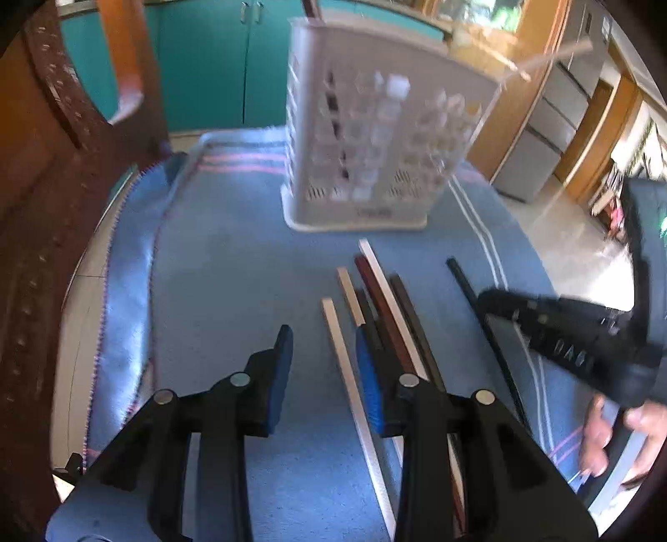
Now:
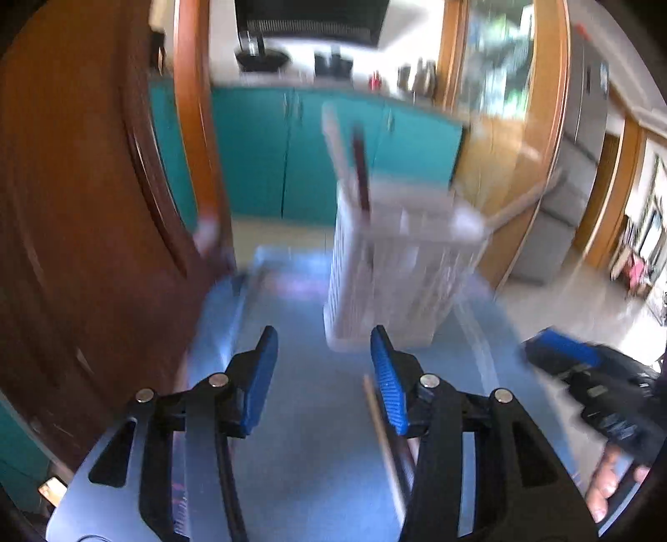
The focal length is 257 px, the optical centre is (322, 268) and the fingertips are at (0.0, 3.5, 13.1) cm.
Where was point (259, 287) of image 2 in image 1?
[197, 168]
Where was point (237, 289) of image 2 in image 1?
[172, 178]
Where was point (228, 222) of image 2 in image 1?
[157, 94]
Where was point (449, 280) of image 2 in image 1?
[446, 140]
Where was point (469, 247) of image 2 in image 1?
[477, 91]
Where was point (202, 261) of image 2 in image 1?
[111, 132]
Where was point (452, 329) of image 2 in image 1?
[451, 212]
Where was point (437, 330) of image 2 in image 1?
[432, 213]
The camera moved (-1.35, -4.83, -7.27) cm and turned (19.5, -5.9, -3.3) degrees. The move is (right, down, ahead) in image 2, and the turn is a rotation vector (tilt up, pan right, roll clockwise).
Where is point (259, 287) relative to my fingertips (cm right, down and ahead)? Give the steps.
In image 1: (197, 168)
Lens distortion: too large to triangulate
Depth ≈ 31.9 cm
Right of the camera ≈ -8.0 cm
Down from the camera ≈ 2.4 cm
From the fingertips = (right, down, depth) - fingertips = (-8.0, 2.4, 31.9) - (0.0, 3.5, 13.1) = (-8.0, -1.1, 18.8) cm
If I closed now, would that point be between the fingertips? no
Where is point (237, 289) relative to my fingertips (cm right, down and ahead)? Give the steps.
In image 1: (172, 178)
Lens distortion: too large to triangulate
Depth ≈ 31.8 cm
Right of the camera ≈ -11.0 cm
Down from the camera ≈ 2.6 cm
From the fingertips = (right, down, depth) - fingertips = (-11.0, 2.6, 31.8) - (0.0, 3.5, 13.1) = (-11.0, -0.9, 18.7) cm
If I closed now, would that point be between the fingertips? no
